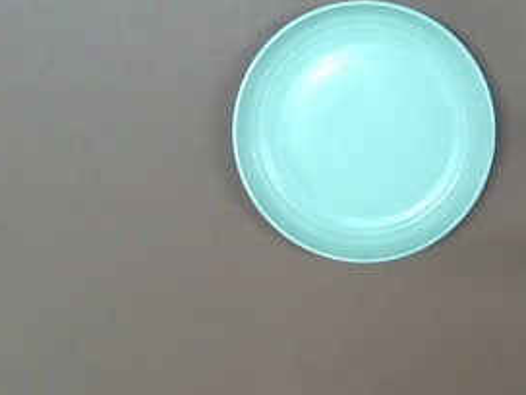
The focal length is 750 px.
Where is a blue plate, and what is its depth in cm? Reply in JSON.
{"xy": [366, 122], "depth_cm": 58.5}
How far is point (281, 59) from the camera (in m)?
0.565
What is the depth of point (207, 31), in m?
0.572
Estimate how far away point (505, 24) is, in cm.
57.0
